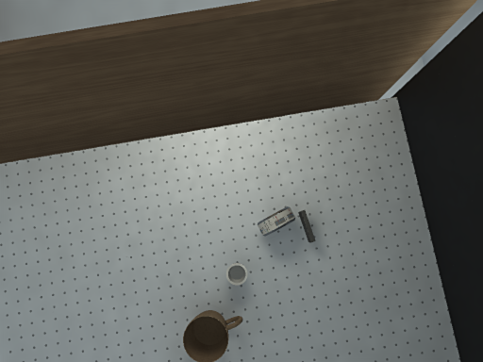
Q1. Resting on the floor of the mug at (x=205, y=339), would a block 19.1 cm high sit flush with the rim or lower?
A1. no

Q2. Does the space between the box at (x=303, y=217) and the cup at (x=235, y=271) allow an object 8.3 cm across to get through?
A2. yes

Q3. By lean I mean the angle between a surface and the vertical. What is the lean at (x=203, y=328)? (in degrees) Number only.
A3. 90

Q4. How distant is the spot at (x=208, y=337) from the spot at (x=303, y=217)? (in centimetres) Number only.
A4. 34.8

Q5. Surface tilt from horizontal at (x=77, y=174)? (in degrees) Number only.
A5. 0

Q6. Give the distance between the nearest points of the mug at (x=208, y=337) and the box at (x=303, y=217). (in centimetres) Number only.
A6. 22.5

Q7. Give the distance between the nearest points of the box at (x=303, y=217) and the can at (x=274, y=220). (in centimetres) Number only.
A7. 1.7

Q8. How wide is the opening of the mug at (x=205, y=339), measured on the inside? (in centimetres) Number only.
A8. 9.1

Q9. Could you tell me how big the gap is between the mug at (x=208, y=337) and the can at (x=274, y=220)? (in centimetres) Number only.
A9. 18.2

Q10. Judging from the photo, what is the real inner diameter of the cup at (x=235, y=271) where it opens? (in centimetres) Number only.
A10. 3.9

